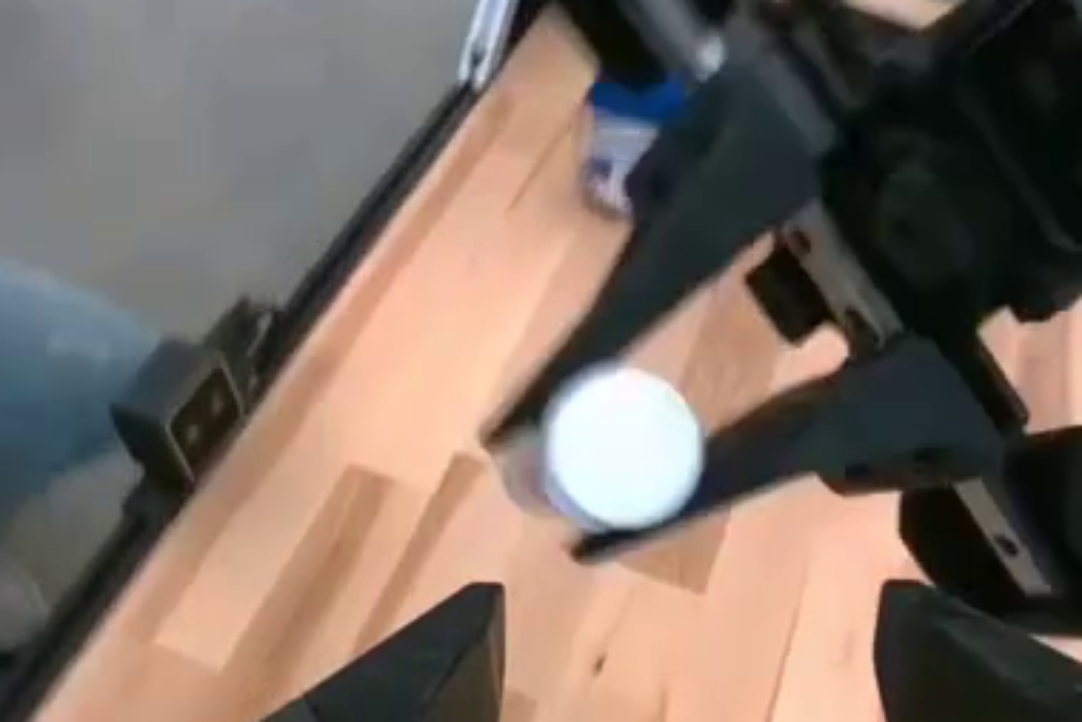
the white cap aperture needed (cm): 2.7
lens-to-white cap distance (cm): 15.2
